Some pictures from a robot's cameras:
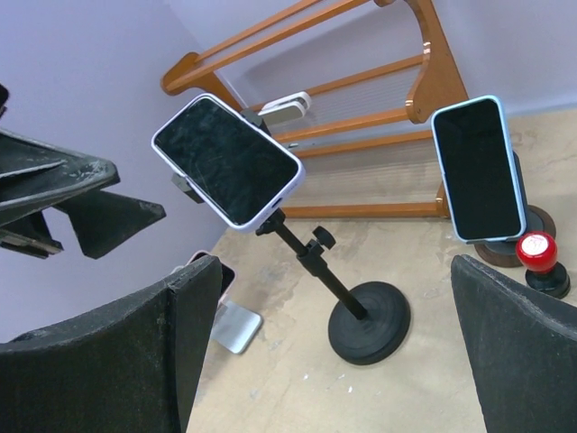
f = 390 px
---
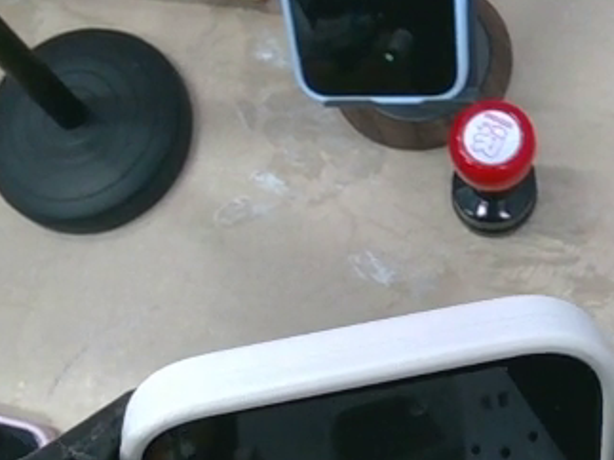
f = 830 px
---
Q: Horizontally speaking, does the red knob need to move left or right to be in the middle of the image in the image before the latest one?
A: Left.
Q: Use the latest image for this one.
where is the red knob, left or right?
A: Right.
